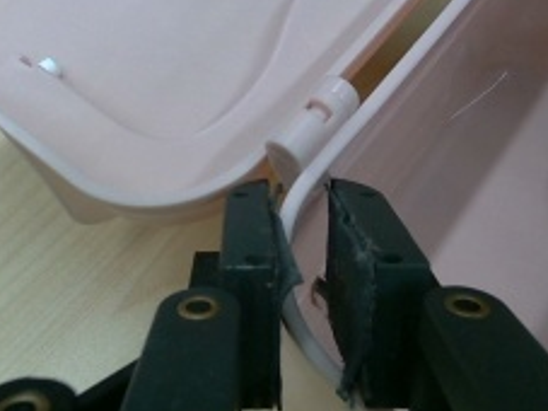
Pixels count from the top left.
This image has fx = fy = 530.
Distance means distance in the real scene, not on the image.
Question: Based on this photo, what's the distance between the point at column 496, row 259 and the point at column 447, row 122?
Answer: About 0.065 m

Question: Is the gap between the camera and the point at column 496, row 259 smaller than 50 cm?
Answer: Yep

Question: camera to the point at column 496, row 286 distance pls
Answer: About 0.221 m

